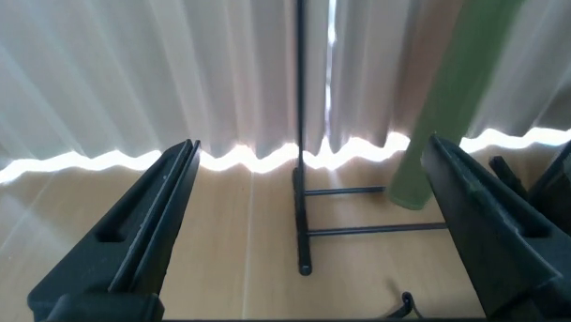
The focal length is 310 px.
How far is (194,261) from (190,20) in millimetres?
717

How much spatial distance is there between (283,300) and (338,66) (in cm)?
70.6

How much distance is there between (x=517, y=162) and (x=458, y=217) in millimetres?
1228

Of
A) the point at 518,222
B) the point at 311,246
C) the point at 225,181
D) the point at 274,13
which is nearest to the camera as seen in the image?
the point at 518,222

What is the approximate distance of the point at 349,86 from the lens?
970 mm

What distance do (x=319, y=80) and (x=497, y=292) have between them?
34.52 inches

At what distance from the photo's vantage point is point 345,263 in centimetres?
93.2

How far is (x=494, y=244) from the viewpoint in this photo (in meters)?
0.130

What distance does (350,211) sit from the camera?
105.2 cm

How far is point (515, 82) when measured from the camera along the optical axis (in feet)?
3.090

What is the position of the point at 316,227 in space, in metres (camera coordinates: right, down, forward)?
(0.105, 0.223, 1.017)

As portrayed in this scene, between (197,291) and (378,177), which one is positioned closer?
(197,291)

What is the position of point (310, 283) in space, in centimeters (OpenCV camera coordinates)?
(7.6, 36.4, 89.5)

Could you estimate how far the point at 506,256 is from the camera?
0.123 m

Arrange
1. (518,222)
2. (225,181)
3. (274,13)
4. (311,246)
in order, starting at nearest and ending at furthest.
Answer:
(518,222) < (274,13) < (311,246) < (225,181)

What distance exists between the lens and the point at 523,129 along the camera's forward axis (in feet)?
3.508

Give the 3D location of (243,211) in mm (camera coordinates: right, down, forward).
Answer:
(-149, 180, 1080)

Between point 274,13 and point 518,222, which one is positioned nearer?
point 518,222

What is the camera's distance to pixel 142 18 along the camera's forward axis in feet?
2.678

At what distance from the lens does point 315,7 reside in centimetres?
79.5

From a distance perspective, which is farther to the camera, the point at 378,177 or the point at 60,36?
the point at 378,177

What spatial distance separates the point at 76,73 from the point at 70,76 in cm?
2.4

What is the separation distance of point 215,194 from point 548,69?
1158 millimetres
